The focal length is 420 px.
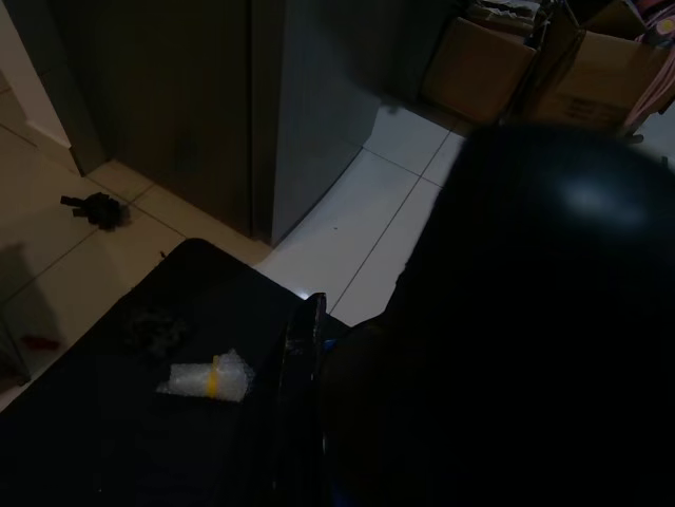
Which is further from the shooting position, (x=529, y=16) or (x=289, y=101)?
(x=529, y=16)

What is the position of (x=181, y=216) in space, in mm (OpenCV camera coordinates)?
(-339, -87, 924)

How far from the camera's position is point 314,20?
56.8 centimetres

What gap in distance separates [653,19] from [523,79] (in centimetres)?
32.2

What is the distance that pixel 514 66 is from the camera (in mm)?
1069

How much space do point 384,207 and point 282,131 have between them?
16.79 inches

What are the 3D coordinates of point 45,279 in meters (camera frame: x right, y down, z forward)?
(-0.556, 0.044, 0.804)

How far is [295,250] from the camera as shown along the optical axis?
3.016ft

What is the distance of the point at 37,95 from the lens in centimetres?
81.0

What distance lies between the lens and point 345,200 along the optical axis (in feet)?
3.34

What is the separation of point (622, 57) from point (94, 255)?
131.8 cm

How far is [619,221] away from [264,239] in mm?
849

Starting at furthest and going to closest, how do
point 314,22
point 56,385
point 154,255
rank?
1. point 154,255
2. point 56,385
3. point 314,22

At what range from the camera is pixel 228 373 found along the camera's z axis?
2.247 ft

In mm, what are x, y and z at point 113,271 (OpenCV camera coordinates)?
(-440, 31, 830)

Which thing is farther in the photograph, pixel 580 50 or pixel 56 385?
pixel 580 50

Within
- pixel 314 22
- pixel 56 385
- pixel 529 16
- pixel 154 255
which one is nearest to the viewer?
pixel 314 22

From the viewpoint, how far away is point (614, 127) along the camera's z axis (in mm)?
1217

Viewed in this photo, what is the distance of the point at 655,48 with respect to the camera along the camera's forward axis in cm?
104.5

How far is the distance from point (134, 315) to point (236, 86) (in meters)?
0.42

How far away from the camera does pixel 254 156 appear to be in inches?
27.93

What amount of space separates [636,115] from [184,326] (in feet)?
4.18

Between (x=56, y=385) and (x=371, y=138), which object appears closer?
(x=56, y=385)
